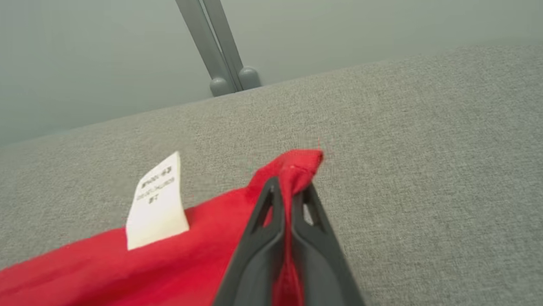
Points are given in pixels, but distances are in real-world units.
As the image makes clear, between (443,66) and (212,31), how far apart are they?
15.15 inches

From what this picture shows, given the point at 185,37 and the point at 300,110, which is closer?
the point at 300,110

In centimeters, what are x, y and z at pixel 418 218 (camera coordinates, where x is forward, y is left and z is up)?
(19.0, -8.9, -4.0)

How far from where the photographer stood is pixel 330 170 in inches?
9.08

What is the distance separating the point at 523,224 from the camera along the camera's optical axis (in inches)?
6.90

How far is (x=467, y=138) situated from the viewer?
22.8 cm

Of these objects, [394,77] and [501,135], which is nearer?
[501,135]

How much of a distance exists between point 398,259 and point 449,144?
0.101 meters

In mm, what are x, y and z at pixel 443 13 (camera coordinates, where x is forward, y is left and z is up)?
(474, -260, 210)

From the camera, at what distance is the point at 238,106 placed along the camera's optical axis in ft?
1.063

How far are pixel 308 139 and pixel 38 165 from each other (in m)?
0.279

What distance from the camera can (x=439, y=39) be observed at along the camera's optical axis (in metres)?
0.505

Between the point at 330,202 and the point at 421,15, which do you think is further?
the point at 421,15

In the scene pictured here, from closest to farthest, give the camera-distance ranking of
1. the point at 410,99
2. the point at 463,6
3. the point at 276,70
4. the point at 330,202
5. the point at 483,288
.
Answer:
the point at 483,288, the point at 330,202, the point at 410,99, the point at 463,6, the point at 276,70

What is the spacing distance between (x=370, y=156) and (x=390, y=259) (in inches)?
3.21

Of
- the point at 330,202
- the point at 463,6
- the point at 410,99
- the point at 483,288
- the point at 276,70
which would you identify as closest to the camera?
the point at 483,288

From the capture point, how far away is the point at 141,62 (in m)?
0.587

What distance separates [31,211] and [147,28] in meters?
0.378

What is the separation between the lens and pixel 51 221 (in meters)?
0.255

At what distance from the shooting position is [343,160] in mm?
236

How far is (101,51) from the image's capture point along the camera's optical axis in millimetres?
570

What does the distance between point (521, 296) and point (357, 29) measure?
44.9 centimetres

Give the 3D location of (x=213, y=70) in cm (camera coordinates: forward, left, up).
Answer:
(59.6, 10.6, 15.3)
